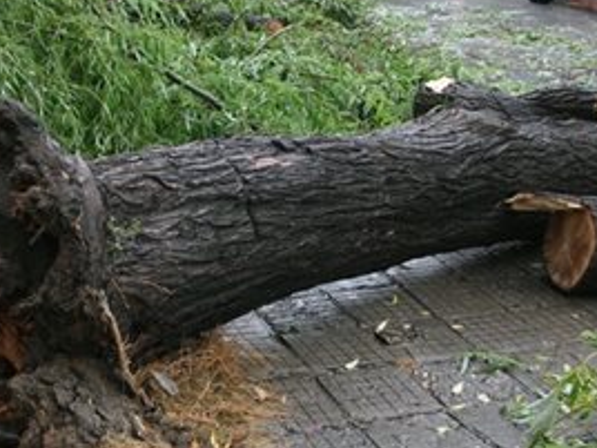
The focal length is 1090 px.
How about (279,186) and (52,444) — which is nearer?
(52,444)

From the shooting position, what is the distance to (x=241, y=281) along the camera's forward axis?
4.23 m

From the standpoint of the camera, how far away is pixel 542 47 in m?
12.1

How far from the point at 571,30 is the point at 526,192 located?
869cm

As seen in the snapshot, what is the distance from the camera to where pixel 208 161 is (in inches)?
172

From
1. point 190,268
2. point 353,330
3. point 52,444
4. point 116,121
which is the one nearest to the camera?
point 52,444

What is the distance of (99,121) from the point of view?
6.35 m

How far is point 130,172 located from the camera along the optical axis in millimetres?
4157

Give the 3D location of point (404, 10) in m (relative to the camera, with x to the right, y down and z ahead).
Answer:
(1.46, -2.96, 15.25)

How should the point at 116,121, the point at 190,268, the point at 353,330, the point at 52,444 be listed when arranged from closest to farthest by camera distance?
the point at 52,444 < the point at 190,268 < the point at 353,330 < the point at 116,121

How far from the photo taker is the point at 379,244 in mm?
4806

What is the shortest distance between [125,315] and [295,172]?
104cm

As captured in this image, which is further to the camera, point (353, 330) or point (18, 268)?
point (353, 330)

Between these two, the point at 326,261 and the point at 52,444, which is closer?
the point at 52,444

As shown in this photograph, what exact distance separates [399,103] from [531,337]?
3070mm

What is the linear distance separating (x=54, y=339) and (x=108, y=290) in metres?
0.27

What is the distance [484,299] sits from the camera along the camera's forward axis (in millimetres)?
5192

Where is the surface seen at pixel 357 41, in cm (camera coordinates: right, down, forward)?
(49, -152, 915)

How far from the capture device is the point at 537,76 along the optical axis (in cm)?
1051

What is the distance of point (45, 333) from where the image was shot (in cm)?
362

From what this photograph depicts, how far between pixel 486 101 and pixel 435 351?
6.07ft

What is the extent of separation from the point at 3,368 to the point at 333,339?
146 centimetres

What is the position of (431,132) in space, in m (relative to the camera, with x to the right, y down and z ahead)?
(0.64, -0.44, 5.30)
